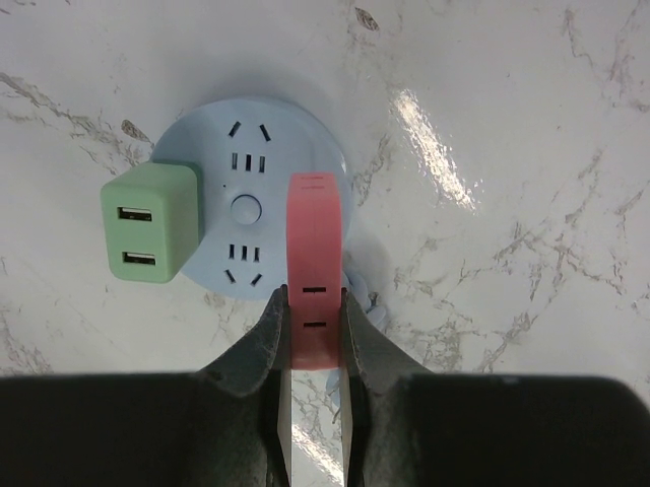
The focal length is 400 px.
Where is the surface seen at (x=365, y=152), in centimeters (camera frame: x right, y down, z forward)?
(2.2, -4.8, 20.6)

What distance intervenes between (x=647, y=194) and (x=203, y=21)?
0.24m

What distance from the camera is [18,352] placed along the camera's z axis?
26.7cm

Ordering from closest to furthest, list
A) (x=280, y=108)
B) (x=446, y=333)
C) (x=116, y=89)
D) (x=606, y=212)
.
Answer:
(x=280, y=108) → (x=116, y=89) → (x=606, y=212) → (x=446, y=333)

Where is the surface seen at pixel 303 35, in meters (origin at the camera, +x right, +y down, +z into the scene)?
(-0.009, -0.098, 0.185)

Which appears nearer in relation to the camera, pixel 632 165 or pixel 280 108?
pixel 280 108

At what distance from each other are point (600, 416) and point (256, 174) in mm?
166

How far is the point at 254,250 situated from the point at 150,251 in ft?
0.18

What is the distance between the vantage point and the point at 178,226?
15.8 centimetres

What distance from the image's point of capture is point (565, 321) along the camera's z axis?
247mm

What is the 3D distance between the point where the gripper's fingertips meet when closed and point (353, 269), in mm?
86

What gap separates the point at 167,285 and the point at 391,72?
0.17m

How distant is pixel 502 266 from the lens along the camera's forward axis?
0.760 ft

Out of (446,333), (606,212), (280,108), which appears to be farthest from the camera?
(446,333)

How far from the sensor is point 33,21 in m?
0.18

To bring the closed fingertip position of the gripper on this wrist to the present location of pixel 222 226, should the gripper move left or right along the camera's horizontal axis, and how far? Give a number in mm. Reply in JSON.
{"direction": "left", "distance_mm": 47}

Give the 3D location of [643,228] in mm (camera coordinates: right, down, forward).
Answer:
(179, -9, 220)

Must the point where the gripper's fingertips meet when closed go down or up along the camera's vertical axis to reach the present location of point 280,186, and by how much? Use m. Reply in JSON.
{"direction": "up", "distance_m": 0.048}

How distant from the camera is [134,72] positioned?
0.19 metres

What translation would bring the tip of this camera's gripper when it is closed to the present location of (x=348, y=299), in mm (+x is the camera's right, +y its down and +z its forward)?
(10, -3, -18)

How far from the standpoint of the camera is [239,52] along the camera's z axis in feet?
0.62

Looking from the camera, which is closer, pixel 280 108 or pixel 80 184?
pixel 280 108

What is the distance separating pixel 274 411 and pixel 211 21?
0.18 meters

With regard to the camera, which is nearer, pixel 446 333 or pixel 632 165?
pixel 632 165

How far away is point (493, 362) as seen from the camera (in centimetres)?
26.1

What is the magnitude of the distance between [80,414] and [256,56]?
7.41 inches

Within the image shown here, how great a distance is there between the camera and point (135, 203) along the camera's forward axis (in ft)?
0.47
